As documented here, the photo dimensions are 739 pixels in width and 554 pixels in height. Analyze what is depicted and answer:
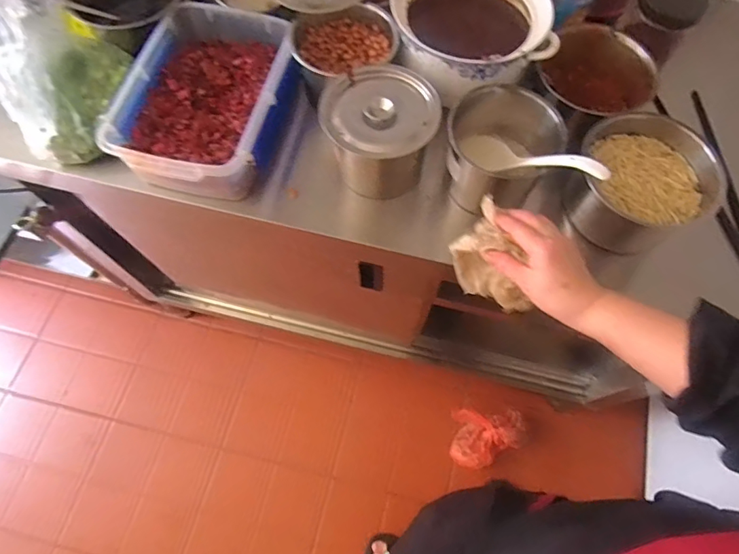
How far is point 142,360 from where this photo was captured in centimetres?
127.4

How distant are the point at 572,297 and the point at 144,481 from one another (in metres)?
1.167

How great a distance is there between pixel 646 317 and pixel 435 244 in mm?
359

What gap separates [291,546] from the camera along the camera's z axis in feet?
3.670

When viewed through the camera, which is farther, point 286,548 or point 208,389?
point 208,389

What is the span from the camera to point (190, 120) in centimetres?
58.6

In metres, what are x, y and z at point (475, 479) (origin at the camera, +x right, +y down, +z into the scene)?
(0.254, 0.485, 1.116)

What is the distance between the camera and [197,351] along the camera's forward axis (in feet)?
4.195

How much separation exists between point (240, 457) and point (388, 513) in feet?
1.287

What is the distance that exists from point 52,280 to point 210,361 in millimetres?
465

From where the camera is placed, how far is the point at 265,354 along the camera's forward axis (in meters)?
1.281

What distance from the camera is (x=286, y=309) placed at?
1.119 m

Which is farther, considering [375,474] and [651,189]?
[375,474]

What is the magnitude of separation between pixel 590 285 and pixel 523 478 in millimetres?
844

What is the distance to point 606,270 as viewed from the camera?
0.764m

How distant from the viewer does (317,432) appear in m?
1.228

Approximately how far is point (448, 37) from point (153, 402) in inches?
43.61

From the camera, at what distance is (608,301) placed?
404 millimetres

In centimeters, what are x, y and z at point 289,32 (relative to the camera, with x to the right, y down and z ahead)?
(-9.9, -30.2, 58.2)

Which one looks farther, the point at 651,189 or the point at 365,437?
the point at 365,437

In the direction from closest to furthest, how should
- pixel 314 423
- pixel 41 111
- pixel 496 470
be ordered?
pixel 41 111 < pixel 496 470 < pixel 314 423

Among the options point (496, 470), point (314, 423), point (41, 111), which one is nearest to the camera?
point (41, 111)

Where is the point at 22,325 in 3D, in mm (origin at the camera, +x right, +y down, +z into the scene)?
(-903, 127, 1261)
